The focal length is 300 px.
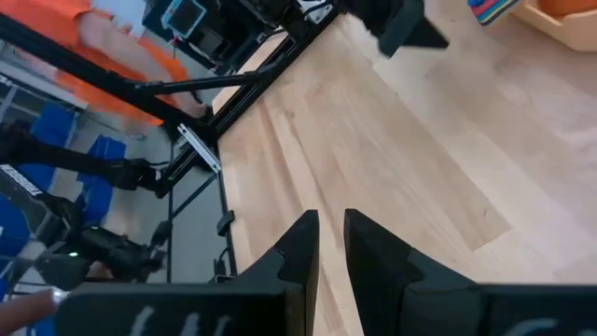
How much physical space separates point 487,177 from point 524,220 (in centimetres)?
6.0

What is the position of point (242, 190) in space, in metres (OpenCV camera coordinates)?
(-0.124, 0.045, 0.664)

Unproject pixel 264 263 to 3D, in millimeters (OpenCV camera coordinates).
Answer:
(-8, 20, 66)

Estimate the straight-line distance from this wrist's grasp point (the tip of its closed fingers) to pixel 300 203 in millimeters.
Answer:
426

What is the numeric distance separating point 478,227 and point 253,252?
381 mm

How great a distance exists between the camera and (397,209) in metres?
0.41

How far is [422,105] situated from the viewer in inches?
17.43

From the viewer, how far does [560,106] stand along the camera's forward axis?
0.33m

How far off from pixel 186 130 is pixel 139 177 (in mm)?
222

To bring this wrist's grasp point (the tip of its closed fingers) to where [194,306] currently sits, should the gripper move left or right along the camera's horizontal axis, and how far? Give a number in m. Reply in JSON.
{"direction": "left", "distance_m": 0.023}

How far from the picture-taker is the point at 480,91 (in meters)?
0.39

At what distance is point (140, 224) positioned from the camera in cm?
307.5

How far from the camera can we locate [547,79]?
1.132 feet

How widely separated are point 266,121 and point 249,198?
0.612 ft

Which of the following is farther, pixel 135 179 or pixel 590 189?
pixel 135 179

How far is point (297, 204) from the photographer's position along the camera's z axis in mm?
540

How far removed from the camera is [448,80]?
429mm

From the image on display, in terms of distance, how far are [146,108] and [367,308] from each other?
0.74 meters

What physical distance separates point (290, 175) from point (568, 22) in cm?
43.1

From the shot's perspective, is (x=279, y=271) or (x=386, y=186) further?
(x=386, y=186)

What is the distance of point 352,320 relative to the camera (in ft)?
1.29

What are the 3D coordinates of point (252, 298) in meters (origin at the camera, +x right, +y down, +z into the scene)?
(-0.005, 0.015, 0.035)

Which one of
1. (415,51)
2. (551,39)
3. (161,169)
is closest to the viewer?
(551,39)

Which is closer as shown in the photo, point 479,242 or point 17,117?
point 479,242

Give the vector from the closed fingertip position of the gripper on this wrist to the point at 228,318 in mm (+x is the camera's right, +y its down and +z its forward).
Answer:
(-19, -1, -73)

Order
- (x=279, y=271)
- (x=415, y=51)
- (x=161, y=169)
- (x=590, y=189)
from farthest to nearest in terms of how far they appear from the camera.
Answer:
(x=161, y=169)
(x=415, y=51)
(x=590, y=189)
(x=279, y=271)

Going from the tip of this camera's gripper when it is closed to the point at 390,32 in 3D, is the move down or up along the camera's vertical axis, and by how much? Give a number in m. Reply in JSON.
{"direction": "up", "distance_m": 0.163}
